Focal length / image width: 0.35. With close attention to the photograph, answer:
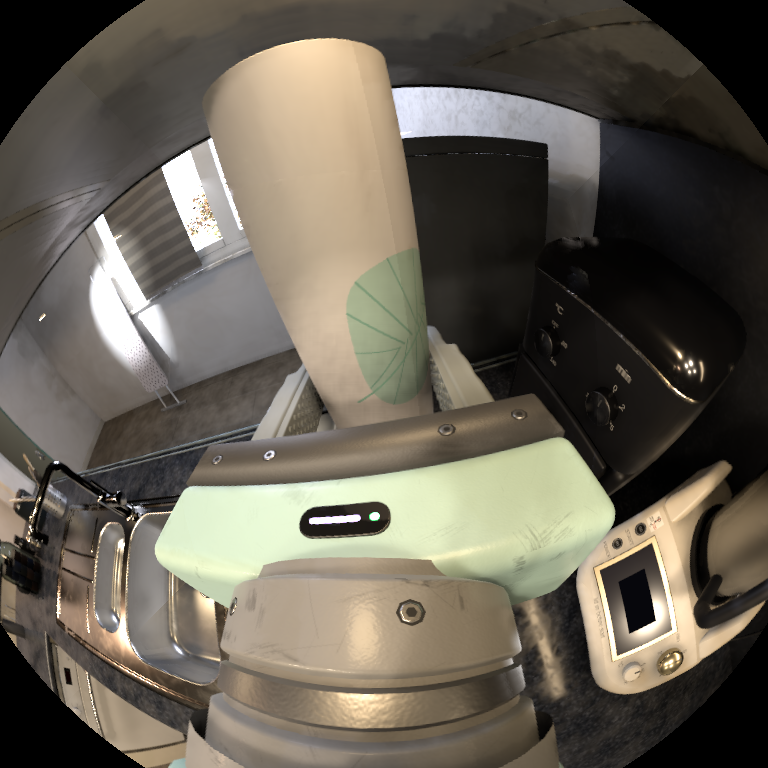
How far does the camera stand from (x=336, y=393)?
120 mm

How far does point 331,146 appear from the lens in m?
0.05

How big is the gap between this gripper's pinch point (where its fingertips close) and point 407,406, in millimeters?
63

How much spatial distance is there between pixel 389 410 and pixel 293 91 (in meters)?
0.13

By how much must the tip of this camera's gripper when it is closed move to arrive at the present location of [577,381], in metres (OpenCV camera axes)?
(0.245, 0.018, 0.093)

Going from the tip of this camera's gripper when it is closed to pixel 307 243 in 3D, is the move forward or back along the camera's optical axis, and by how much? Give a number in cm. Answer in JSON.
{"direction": "back", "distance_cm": 11.5}

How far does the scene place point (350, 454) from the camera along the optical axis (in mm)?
68

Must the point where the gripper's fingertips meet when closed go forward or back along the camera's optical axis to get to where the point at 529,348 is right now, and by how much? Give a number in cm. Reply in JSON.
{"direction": "forward", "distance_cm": 18.8}

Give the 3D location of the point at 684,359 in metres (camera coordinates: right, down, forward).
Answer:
(0.246, -0.020, 0.124)

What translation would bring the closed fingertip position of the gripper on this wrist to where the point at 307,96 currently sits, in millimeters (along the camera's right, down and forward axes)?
(-12, -50, -146)

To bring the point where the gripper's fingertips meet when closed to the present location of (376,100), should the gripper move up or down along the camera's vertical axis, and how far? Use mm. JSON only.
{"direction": "up", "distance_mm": 60}

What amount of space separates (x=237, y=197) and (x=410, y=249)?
0.06m

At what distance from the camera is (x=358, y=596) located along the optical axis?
0.03 metres

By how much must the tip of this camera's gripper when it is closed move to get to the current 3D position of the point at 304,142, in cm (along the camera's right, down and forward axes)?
(-1.3, -4.0, -13.7)

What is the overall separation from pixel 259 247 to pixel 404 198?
0.165 feet

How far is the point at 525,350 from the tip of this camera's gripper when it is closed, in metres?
0.31

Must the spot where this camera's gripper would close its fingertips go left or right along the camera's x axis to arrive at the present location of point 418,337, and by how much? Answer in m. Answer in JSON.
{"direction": "right", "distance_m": 0.021}

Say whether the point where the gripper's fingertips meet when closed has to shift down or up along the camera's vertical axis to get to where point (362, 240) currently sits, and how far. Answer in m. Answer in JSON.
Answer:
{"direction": "up", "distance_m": 0.021}

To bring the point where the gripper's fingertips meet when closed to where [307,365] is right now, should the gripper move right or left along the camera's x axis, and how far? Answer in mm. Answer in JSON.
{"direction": "left", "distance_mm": 27}

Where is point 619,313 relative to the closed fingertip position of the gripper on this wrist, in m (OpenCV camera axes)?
(0.232, -0.046, 0.002)
